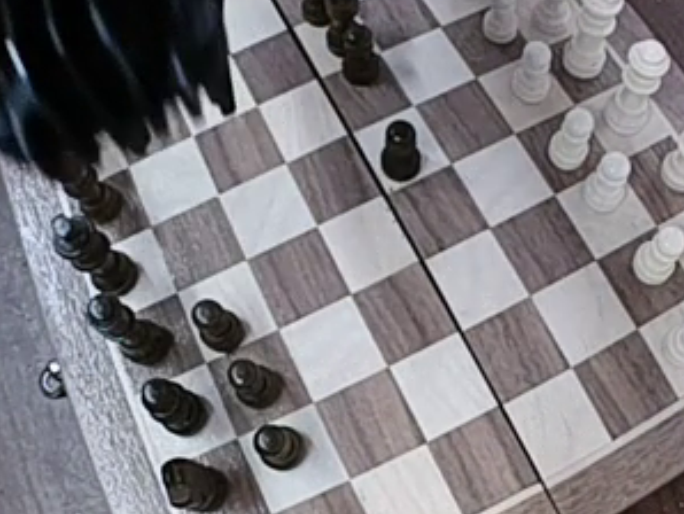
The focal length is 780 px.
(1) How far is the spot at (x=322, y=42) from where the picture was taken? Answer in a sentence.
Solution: The distance from the camera to the spot at (x=322, y=42) is 328 millimeters.
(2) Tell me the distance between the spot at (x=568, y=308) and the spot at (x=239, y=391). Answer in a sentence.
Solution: The spot at (x=568, y=308) and the spot at (x=239, y=391) are 121 millimeters apart.
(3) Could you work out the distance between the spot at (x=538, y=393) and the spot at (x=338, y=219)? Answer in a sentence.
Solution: The distance from the spot at (x=538, y=393) to the spot at (x=338, y=219) is 99 millimeters.
